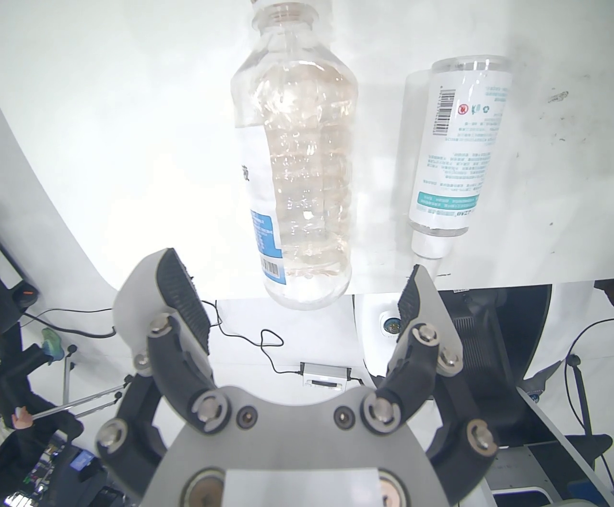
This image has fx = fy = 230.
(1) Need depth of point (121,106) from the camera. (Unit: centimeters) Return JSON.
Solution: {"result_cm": 18.5}
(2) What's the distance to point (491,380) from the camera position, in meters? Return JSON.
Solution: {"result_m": 0.575}
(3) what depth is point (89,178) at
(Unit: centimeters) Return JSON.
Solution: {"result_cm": 22.4}
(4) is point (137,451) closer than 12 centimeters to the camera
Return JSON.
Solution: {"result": true}
